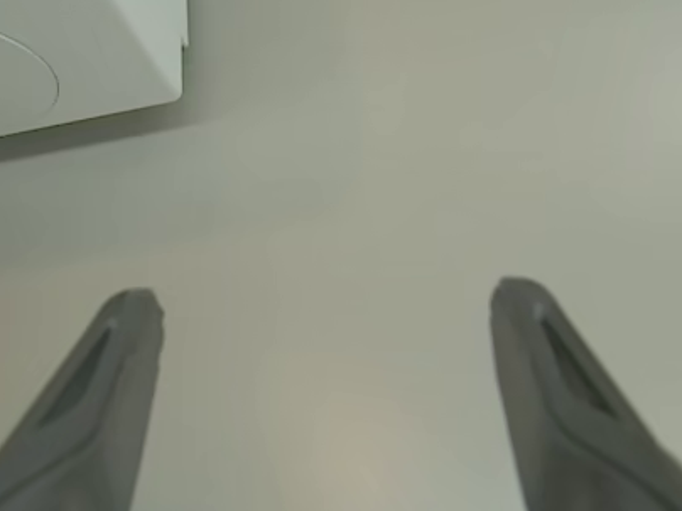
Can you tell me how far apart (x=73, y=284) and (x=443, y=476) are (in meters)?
0.228

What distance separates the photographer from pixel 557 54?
46.6cm

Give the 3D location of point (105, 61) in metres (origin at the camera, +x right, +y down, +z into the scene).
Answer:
(-0.122, -0.101, 0.424)

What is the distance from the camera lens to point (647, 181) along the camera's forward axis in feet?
1.415

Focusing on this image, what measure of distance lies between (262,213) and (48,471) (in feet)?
1.270

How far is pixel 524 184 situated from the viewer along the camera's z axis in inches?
17.42

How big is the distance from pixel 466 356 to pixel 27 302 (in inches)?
9.69

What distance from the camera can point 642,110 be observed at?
44.6cm

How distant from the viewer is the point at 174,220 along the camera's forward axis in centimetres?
47.4

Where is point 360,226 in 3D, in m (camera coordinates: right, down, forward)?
(0.010, -0.016, 0.452)

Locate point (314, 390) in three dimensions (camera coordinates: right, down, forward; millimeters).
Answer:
(-13, 67, 426)

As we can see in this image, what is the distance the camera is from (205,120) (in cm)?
49.2

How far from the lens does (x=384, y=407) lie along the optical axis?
1.366ft

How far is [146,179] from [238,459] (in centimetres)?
17.2

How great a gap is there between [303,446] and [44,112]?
231 millimetres

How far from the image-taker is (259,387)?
0.432m

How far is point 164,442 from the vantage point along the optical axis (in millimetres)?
431

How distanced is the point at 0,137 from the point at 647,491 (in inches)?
18.52
